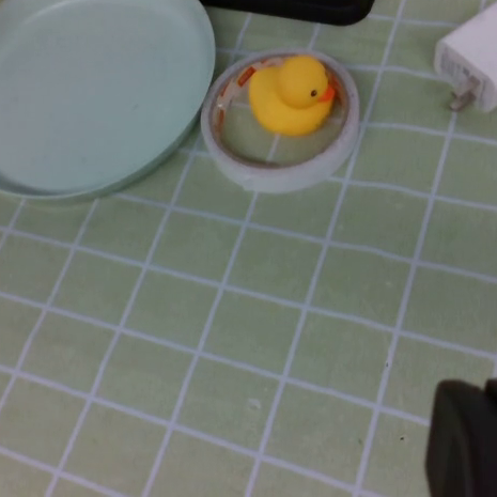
the yellow rubber duck at 291,93 - width - 45 mm
